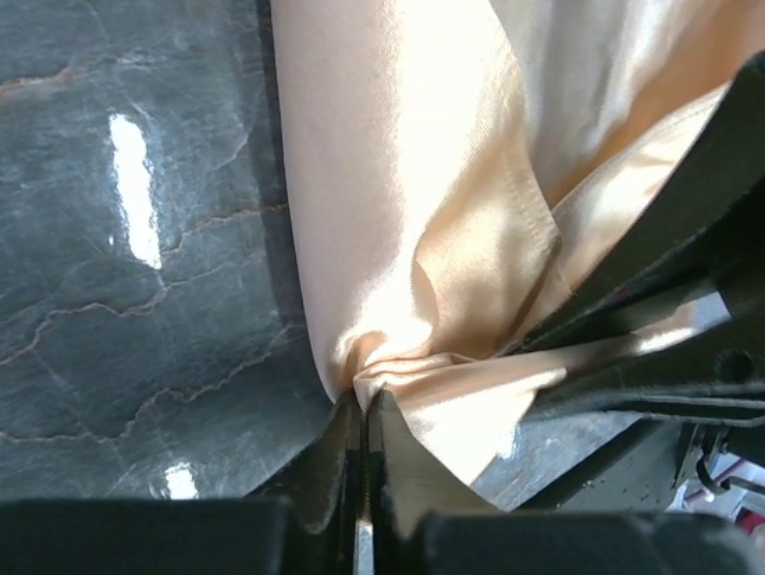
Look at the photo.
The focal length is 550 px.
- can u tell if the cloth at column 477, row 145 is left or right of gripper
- Right, I think.
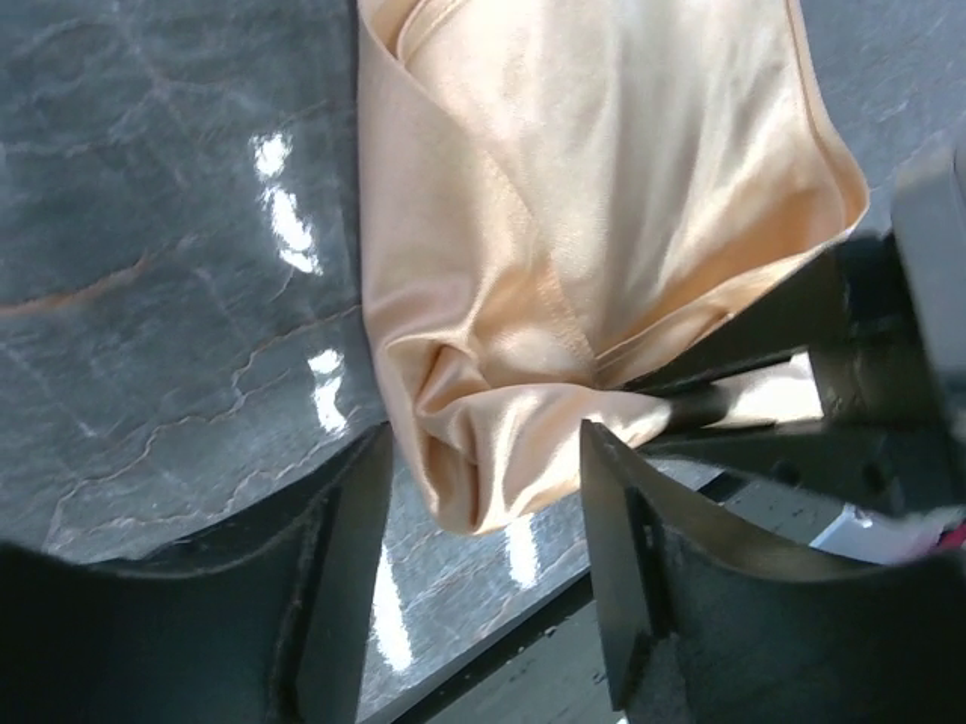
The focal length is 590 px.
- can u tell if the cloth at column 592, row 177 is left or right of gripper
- Right, I think.
